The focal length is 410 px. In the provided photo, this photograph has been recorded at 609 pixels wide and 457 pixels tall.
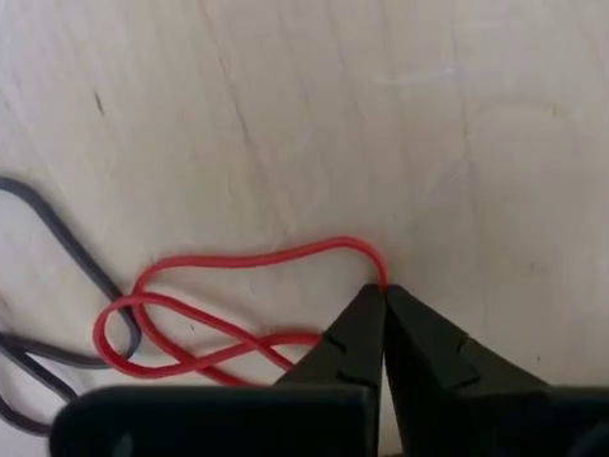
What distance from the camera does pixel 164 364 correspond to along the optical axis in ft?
0.360

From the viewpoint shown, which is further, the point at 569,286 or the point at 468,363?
the point at 569,286

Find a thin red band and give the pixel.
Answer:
[236,259]

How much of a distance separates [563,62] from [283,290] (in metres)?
0.074

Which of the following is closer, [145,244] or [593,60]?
[593,60]

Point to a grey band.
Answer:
(8, 254)

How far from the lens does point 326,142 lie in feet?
0.267

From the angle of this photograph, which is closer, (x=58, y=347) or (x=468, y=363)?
(x=468, y=363)

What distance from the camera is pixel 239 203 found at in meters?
0.089

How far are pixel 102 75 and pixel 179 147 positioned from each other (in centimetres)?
1.8

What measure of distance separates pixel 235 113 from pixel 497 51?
50 millimetres

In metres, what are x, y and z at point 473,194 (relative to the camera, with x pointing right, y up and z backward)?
(0.036, 0.007, -0.084)

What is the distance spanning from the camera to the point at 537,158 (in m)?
0.079

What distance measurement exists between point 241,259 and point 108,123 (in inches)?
1.48

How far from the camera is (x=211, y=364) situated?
0.107 meters

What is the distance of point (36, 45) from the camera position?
77 millimetres

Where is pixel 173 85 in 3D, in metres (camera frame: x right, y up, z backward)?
(-0.024, 0.026, -0.079)

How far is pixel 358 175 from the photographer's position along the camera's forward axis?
8.4 centimetres

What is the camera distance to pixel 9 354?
109mm
